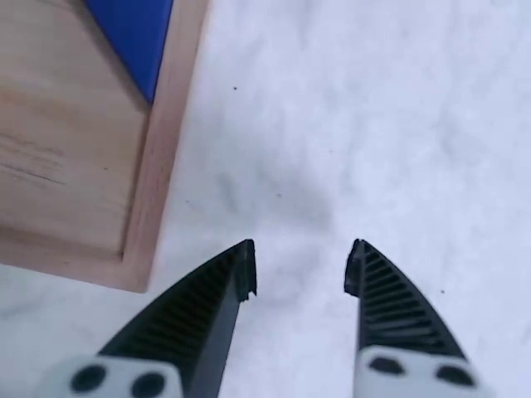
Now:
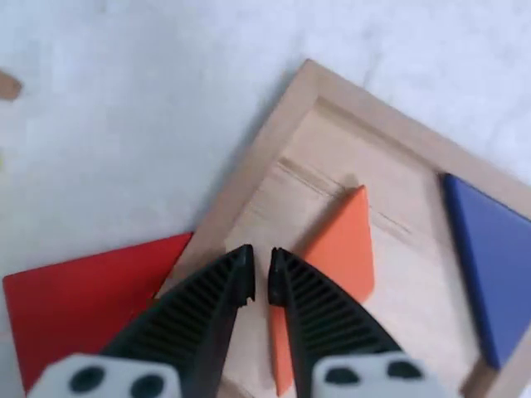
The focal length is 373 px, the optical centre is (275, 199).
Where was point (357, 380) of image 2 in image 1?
on the gripper
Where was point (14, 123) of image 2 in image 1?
out of view
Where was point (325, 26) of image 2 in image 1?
out of view
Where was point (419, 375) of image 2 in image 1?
on the gripper
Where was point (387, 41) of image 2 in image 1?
out of view
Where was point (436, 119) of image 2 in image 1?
out of view
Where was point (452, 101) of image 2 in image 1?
out of view
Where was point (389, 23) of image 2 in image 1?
out of view
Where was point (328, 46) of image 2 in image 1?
out of view
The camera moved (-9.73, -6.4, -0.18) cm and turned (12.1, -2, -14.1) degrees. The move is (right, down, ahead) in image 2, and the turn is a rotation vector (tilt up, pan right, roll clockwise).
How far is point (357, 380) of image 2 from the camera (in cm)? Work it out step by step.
Same point in image 1: it moves with the camera, so can't triangulate
Estimated depth ≈ 7.2 cm
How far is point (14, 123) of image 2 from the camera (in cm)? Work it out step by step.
Same point in image 1: out of view, so can't triangulate
Estimated depth ≈ 12.9 cm
